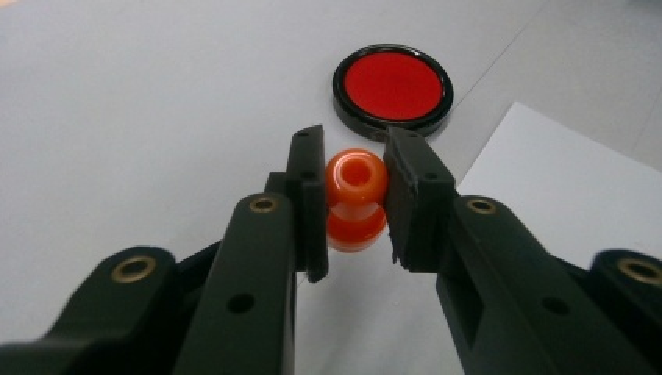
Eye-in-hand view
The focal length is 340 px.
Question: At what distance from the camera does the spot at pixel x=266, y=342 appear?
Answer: about 4.6 cm

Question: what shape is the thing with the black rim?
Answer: it's round and flat, like a disc.

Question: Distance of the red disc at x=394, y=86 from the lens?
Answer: about 19.2 cm

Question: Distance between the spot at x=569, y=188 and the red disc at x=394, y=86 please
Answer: about 10.6 cm

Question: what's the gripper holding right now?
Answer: a small shiny orange object

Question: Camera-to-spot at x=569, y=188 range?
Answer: about 17.4 cm

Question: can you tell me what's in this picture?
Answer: a dark two-fingered gripper has a glossy orange piece between its jaws, above a pale grey surface with a red pad in a black round case and a white sheet off to the right.

